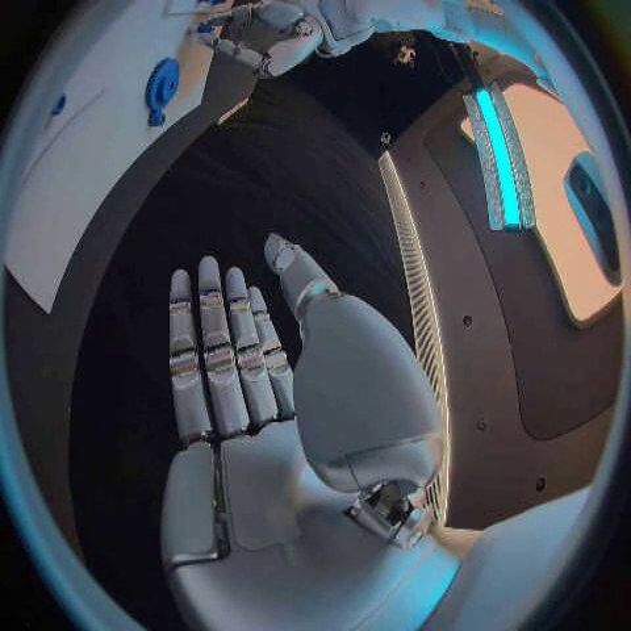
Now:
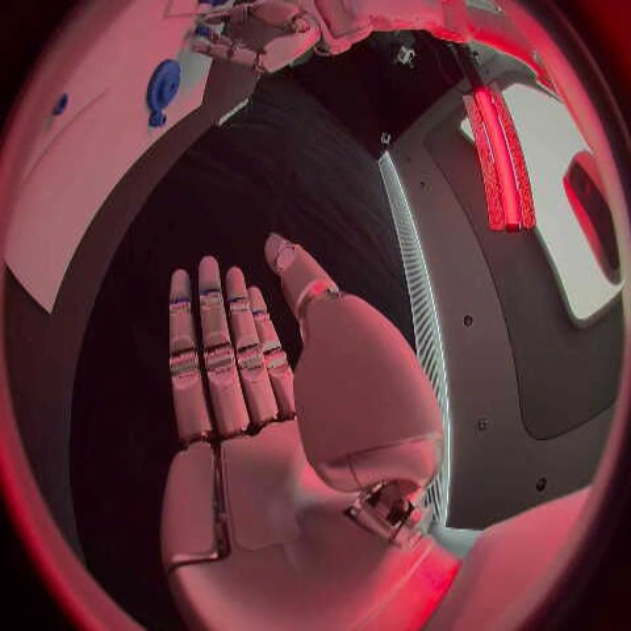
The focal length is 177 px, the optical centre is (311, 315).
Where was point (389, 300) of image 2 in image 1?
[389, 301]
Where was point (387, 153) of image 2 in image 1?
[387, 153]
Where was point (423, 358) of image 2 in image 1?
[424, 361]
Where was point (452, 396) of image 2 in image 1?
[452, 396]
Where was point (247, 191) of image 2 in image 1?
[247, 191]
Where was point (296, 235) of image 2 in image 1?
[296, 236]
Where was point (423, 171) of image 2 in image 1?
[423, 172]
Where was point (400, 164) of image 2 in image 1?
[400, 165]
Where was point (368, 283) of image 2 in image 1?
[368, 283]
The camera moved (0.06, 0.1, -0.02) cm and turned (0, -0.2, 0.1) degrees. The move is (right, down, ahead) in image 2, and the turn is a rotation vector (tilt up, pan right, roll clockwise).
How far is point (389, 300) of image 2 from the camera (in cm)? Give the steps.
Match in image 1: (389, 301)
Lens distortion: small
Corrected for the turn = (389, 301) rotated by (0, 0.2, -0.1) degrees = (390, 301)
Shift in x = 390 - 389 = 1 px, too small to triangulate
Depth by eye ≈ 131.7 cm
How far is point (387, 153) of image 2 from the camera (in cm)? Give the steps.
Match in image 1: (387, 153)
Lens distortion: too large to triangulate
Depth by eye ≈ 211.2 cm
